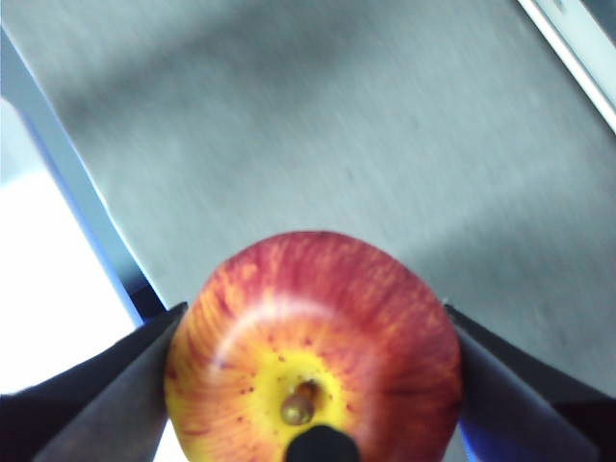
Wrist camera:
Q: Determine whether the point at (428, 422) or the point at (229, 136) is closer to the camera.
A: point at (428, 422)
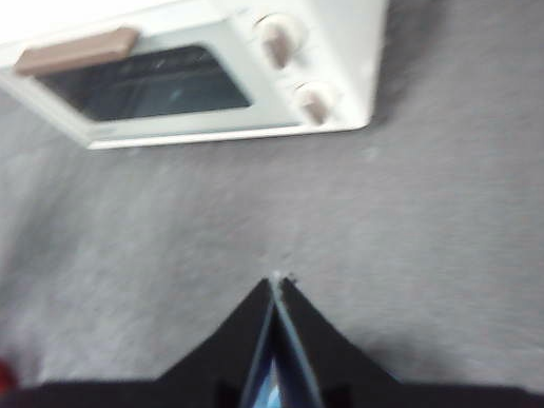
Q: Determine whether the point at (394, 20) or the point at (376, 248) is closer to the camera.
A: point at (376, 248)
